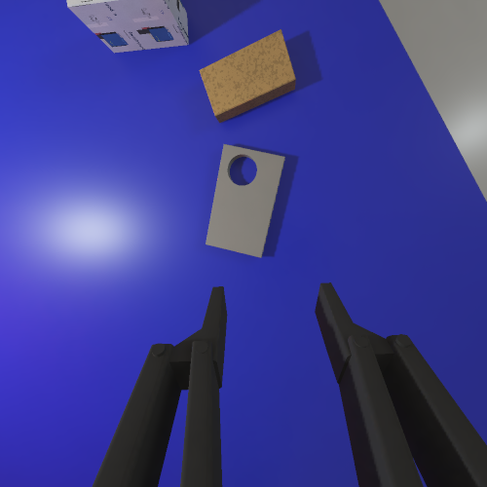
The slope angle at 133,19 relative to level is 90°.
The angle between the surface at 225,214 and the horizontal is 0°.
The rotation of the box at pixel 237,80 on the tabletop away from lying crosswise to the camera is 20°.
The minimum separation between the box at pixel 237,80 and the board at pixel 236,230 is 2.5 cm.
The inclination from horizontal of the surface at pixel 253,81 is 0°.
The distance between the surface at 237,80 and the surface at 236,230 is 15.1 cm.
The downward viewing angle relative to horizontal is 79°.
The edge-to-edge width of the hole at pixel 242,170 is 3.3 cm.
